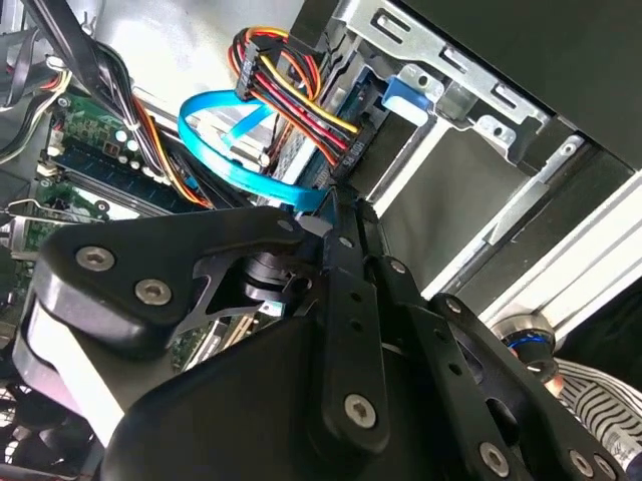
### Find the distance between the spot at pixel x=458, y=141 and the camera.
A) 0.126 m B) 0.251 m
B

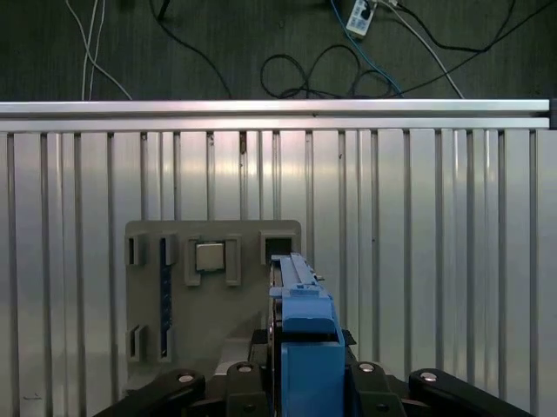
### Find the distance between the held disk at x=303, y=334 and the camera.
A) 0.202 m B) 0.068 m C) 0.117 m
C

